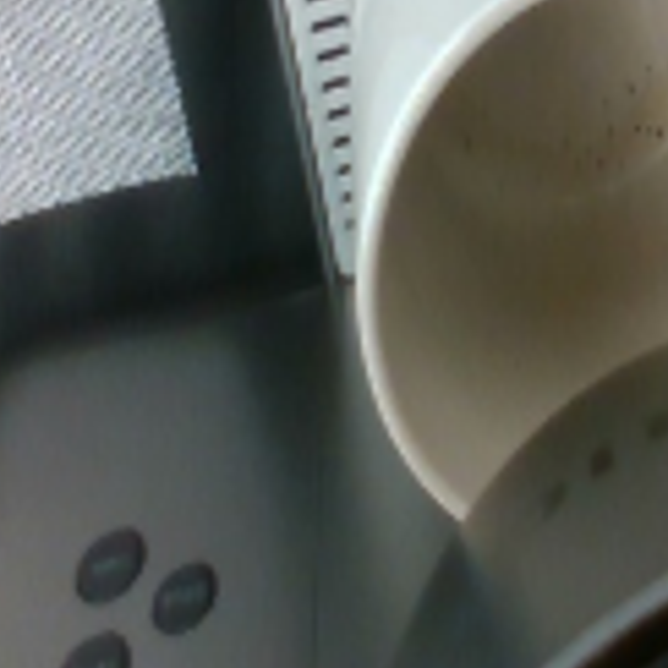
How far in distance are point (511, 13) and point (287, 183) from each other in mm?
148

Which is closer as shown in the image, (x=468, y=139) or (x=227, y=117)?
(x=468, y=139)

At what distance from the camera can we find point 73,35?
353mm

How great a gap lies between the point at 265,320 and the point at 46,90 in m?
0.07

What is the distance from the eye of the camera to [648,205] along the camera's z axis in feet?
1.03

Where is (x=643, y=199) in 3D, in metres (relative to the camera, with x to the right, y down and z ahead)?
(0.074, -0.021, 0.317)

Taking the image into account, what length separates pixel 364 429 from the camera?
0.32 meters

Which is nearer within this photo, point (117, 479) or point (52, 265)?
point (117, 479)

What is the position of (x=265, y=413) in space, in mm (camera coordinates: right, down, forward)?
(-17, 13, 335)

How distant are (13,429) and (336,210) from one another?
9.2cm

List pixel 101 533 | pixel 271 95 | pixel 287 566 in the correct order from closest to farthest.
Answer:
1. pixel 287 566
2. pixel 101 533
3. pixel 271 95

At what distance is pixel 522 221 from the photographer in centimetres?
32.2

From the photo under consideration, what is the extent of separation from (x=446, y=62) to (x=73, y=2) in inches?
5.98

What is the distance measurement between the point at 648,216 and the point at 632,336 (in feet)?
0.09

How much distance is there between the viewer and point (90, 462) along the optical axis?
342 mm

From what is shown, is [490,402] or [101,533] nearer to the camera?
[490,402]

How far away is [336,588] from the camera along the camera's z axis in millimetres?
295

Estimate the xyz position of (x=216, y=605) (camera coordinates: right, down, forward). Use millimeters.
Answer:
(-26, 40, 302)

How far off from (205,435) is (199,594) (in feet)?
0.12

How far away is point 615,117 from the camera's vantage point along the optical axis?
32.1 cm

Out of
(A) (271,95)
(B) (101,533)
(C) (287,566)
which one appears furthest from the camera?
(A) (271,95)

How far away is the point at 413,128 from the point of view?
0.23 metres

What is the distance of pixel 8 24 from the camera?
353 mm
